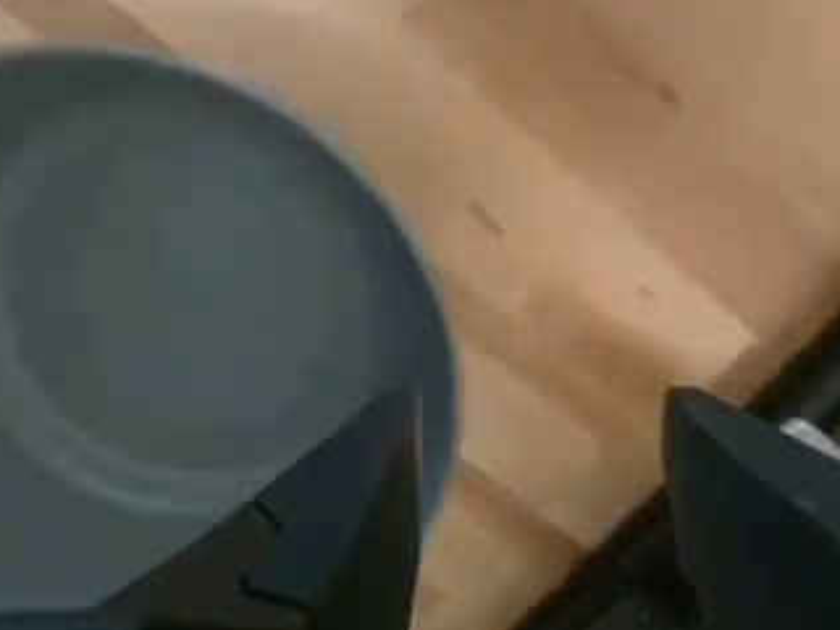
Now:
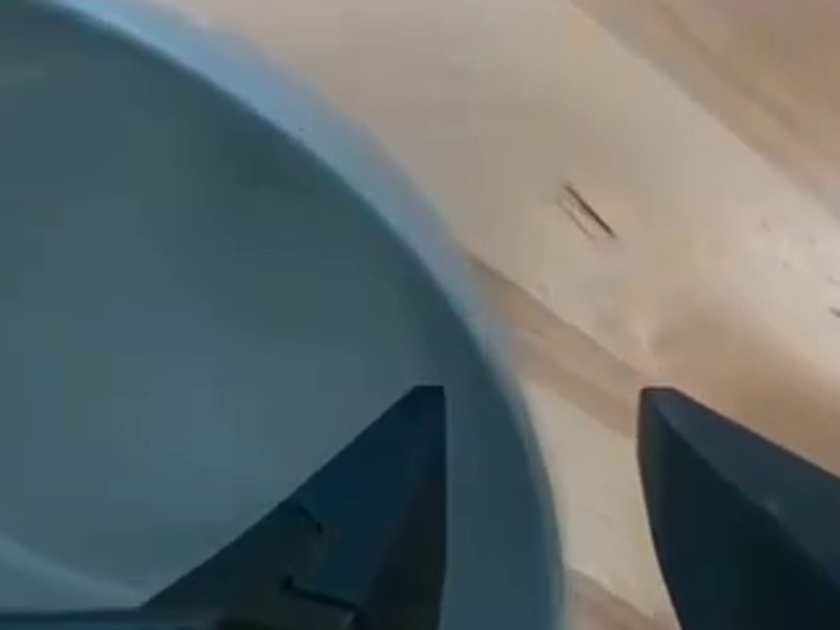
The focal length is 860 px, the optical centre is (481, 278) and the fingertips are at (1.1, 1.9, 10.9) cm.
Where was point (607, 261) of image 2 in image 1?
[500, 252]
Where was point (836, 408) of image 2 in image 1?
[639, 352]
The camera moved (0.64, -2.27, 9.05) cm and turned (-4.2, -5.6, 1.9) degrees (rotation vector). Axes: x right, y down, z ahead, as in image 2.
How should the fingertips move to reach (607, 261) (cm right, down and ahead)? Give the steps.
In image 1: (500, 252)
Lens distortion: small
Corrected for the turn = (500, 252) rotated by (4.2, 5.6, -1.9) degrees = (583, 186)
Disparity in y = 186 - 261 = -75 px
Pixels from centre = 186 - 278 = -92 px
Depth = (focal length · move down - pixels from centre · move ahead) / disparity = (860 · (-2.27) - (-92) · 9.05) / (-75) = (-1952.2 - (-832.6)) / (-75) = -1119.6 / (-75) = 14.9 cm
Right of the camera = (x - centre x) · depth / focal length = (607 - 481) · 14.9 / 860 = 2.2 cm
Down from the camera = (y - centre y) · depth / focal length = (261 - 278) · 14.9 / 860 = -0.3 cm
From the fingertips = (right, down, depth) - fingertips = (2.2, -0.3, 14.9) - (1.1, 1.9, 10.9) = (1.1, -2.2, 4.0) cm
Would closing now pinch that exact spot? no
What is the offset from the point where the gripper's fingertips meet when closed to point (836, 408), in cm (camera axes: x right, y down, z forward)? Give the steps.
In image 1: (639, 352)
Lens distortion: small
Corrected for the turn = (639, 352) rotated by (4.2, 5.6, -1.9) degrees = (728, 283)
Disparity in y = 283 - 408 = -125 px
Pixels from centre = 283 - 278 = 5 px
Depth = (focal length · move down - pixels from centre · move ahead) / disparity = (860 · (-2.27) - 5 · 9.05) / (-125) = (-1952.2 - 45.25) / (-125) = -1997.45 / (-125) = 16.0 cm
Right of the camera = (x - centre x) · depth / focal length = (836 - 481) · 16.0 / 860 = 6.6 cm
Down from the camera = (y - centre y) · depth / focal length = (408 - 278) · 16.0 / 860 = 2.4 cm
From the fingertips = (right, down, depth) - fingertips = (6.6, 2.4, 16.0) - (1.1, 1.9, 10.9) = (5.5, 0.5, 5.1) cm
Would closing now pinch that exact spot? no
